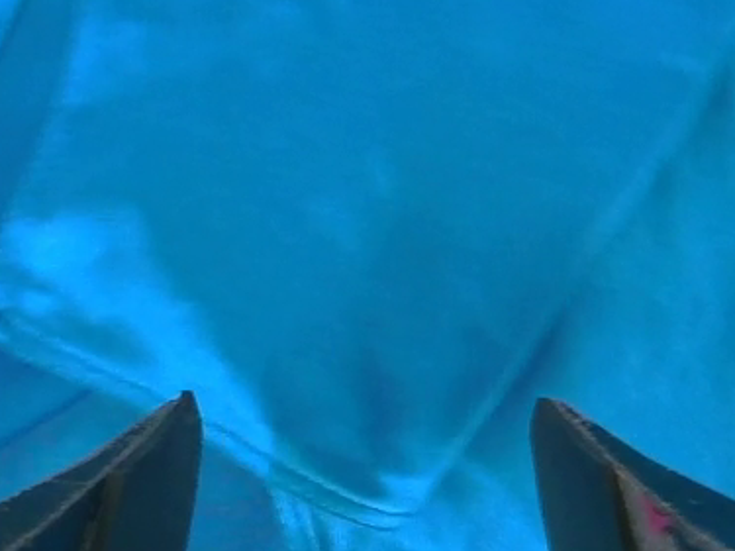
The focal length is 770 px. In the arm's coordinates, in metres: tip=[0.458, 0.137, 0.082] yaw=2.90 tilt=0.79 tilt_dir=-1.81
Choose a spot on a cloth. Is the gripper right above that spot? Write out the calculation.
Cloth: at (381, 146)
Going straight down, the gripper lands at: (367, 386)
Gap right in the image ≈ 0.004 m
Gap up in the image ≈ 0.060 m
Image right, in the arm's axes = (cos(yaw), sin(yaw)) = (cos(2.90), sin(2.90)) = (-0.971, 0.239)
Image up, in the arm's axes = (-sin(yaw), cos(yaw)) = (-0.239, -0.971)
Move = gap right × image right + gap up × image up = 0.004 × (-0.971, 0.239) + 0.060 × (-0.239, -0.971) = (-0.018, -0.057) m
Goal = tip + move = (0.458, 0.137) + (-0.018, -0.057) = (0.440, 0.080) m
Distance to move = √((-0.018)² + (-0.057)²) = 0.060 m
Lined up (within 0.02 m)? 0.060 ≥ 0.02, so no
